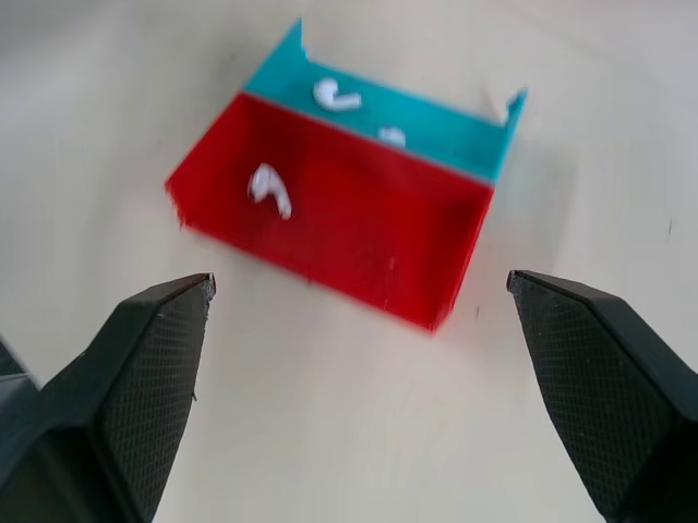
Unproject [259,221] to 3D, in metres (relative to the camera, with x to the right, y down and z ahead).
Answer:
(-0.052, -0.025, 0.267)

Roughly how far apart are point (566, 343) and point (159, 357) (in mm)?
72

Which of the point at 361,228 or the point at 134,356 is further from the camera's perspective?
the point at 361,228

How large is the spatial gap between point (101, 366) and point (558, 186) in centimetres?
29.2

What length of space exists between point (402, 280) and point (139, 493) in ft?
0.65

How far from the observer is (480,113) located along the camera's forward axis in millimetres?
316

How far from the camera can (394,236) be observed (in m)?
0.26

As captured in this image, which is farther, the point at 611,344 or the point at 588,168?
the point at 588,168

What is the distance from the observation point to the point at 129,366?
0.06m

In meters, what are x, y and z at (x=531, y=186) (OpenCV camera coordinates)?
(0.124, -0.049, 0.284)

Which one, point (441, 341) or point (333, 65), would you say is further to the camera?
point (333, 65)

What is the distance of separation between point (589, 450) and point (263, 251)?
21.3cm

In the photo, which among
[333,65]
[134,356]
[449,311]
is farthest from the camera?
[333,65]

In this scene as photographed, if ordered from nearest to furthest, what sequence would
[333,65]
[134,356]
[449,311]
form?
[134,356]
[449,311]
[333,65]

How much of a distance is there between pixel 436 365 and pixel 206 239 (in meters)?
0.16

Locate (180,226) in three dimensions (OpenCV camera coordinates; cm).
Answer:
(-10.5, -2.3, 27.8)

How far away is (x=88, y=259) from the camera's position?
27.0 cm

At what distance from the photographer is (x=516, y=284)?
10.3 cm

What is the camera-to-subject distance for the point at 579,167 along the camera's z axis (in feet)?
0.96

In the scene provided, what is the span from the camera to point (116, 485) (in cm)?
5.9

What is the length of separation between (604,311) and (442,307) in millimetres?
165

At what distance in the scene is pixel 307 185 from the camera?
278 mm

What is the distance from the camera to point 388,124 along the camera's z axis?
304 mm
